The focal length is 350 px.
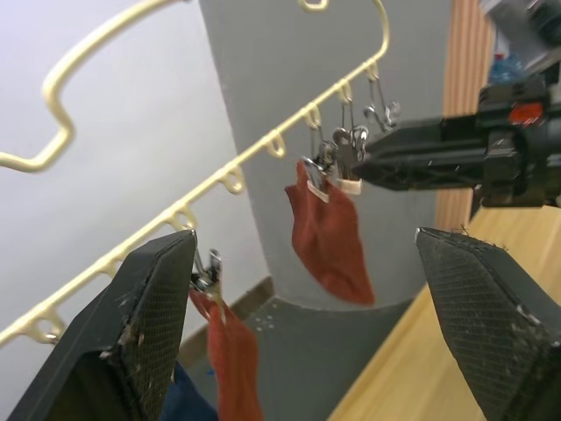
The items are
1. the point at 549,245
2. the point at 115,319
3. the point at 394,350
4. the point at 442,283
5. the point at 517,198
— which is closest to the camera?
the point at 115,319

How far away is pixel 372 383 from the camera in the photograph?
0.286m

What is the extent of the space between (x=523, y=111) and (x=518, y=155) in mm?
20

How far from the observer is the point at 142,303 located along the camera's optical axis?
0.065 meters

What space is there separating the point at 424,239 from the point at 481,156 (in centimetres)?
8.2

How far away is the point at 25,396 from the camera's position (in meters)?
0.057

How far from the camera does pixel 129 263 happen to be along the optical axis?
0.076 meters

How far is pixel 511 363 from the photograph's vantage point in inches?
2.52

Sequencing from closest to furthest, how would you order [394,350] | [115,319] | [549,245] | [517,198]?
[115,319] < [517,198] < [394,350] < [549,245]

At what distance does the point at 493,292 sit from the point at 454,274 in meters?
0.016

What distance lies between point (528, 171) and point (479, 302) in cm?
11.5

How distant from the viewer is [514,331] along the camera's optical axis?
0.063 meters

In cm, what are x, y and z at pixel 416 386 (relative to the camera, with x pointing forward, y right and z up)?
(27.9, 11.5, -14.8)

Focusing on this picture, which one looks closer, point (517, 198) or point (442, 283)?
point (442, 283)

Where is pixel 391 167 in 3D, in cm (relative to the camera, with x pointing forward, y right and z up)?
(17.9, 5.9, 2.1)

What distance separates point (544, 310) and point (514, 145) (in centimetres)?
12.2

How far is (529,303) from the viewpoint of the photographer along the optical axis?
0.062m

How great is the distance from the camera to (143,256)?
7.8 centimetres

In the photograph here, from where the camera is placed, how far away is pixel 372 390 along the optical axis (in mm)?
281

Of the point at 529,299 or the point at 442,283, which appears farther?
the point at 442,283

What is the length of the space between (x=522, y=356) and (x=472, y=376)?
2.0 cm

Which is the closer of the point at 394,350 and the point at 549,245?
the point at 394,350

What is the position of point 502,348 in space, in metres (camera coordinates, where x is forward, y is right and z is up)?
(0.066, 0.044, -0.028)
